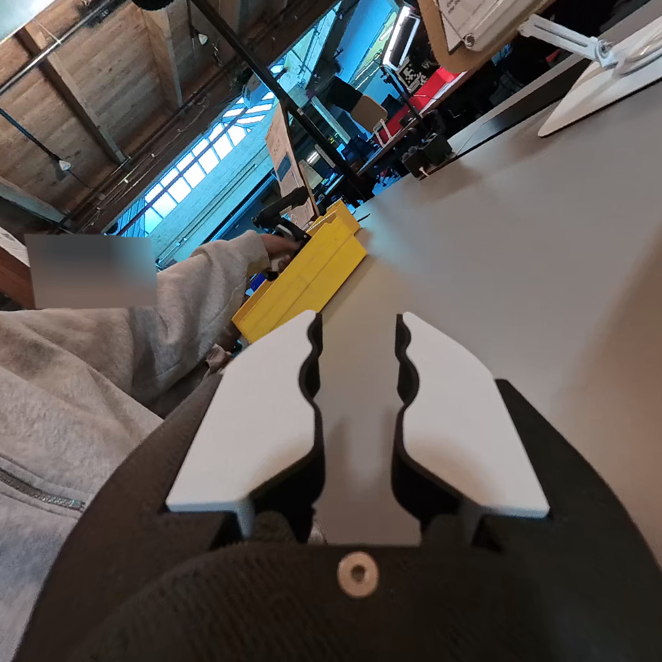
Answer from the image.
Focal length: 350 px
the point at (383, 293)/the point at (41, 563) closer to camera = the point at (41, 563)
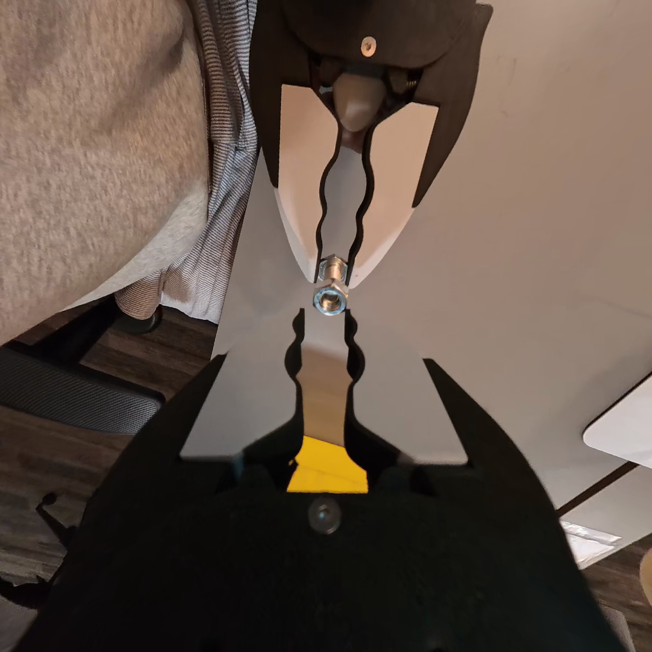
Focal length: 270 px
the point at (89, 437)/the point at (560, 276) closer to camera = the point at (560, 276)
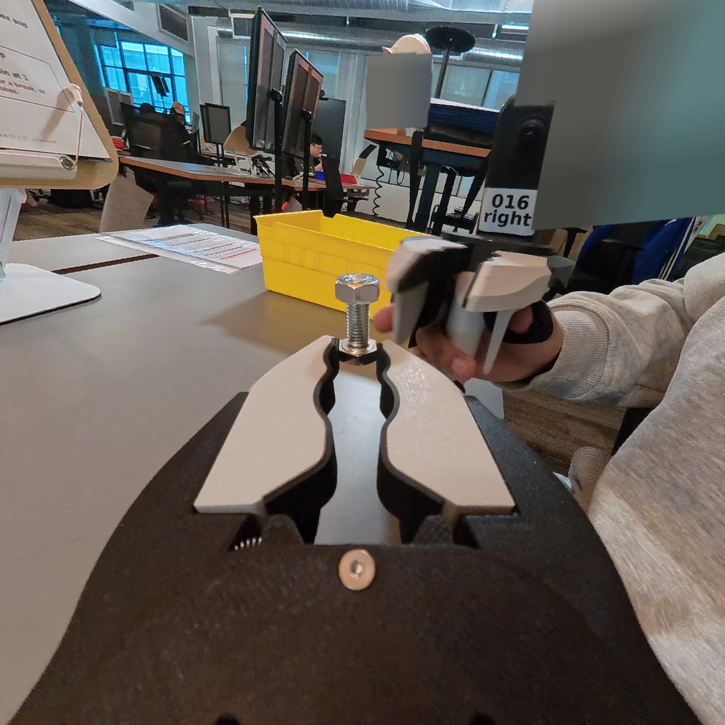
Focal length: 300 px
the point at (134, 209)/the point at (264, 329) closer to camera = the point at (264, 329)
